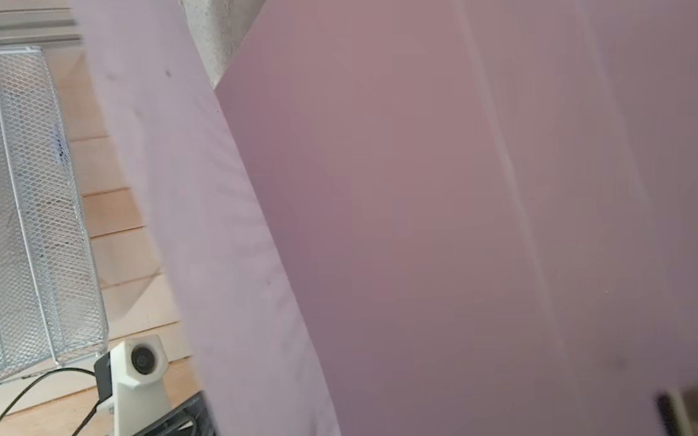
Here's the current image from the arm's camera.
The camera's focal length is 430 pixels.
> Tell me the distance from the camera to point [7, 245]. Answer in centimetres.
The depth is 48 cm.
> Can you tell me which is farther away, point [39, 96] or point [132, 279]?
Farther: point [132, 279]
> Checking: how far is point [67, 377] from my camera right now, in centimetres?
Roughly 53 cm.
> How much is the distance from point [46, 242] to point [132, 279], in centimetres?
I get 12 cm.
> Give me the range from the camera to point [46, 242]. Answer in centimetres.
That's 49 cm.
